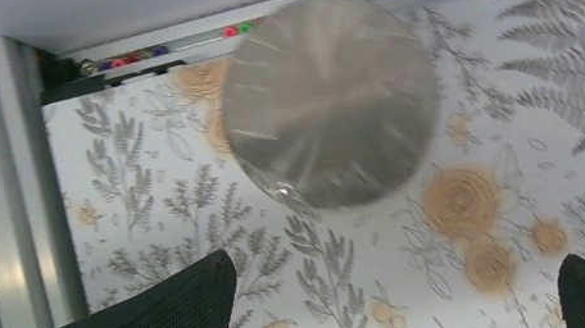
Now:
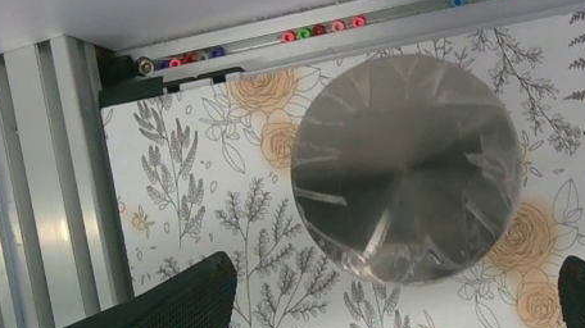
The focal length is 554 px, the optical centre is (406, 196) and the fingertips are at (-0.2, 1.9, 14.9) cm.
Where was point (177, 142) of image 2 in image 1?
[122, 135]
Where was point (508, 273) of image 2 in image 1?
[455, 239]
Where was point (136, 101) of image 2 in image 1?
[78, 97]
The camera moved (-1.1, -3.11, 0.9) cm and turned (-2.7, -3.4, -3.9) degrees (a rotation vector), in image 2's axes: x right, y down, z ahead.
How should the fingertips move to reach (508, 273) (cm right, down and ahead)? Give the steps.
In image 1: (455, 239)
Lens distortion: small
With the camera's turn undone = (455, 239) rotated by (2.7, 3.4, 3.9) degrees = (486, 217)
Shift in y = 217 - 273 = -56 px
Pixels from centre = 217 - 196 = 21 px
Depth = (focal length × move down - pixels from centre × move ahead) / shift = (554 × (-3.11) - 21 × 0.9) / (-56) = (-1722.94 - 18.9) / (-56) = -1741.84 / (-56) = 31.1 cm
Right of the camera = (x - centre x) × depth / focal length = (508 - 406) × 31.1 / 554 = 5.7 cm
Down from the camera = (y - centre y) × depth / focal length = (273 - 196) × 31.1 / 554 = 4.3 cm
Offset = (right, down, depth) - fingertips = (5.7, 4.3, 31.1) - (-0.2, 1.9, 14.9) = (5.9, 2.4, 16.2) cm
Would the fingertips close on that exact spot? no
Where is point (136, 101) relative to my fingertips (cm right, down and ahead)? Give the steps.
In image 1: (78, 97)
Lens distortion: small
With the camera's turn undone = (78, 97) rotated by (2.7, 3.4, 3.9) degrees = (126, 53)
Shift in y = 53 - 101 = -48 px
Pixels from centre = 53 - 196 = -143 px
Depth = (focal length × move down - pixels from centre × move ahead) / shift = (554 × (-3.11) - (-143) × 0.9) / (-48) = (-1722.94 - (-128.7)) / (-48) = -1594.24 / (-48) = 33.2 cm
Right of the camera ≈ -16.3 cm
Down from the camera ≈ -5.7 cm
Offset = (right, down, depth) - fingertips = (-16.3, -5.7, 33.2) - (-0.2, 1.9, 14.9) = (-16.1, -7.6, 18.3) cm
Would the fingertips close on that exact spot? no
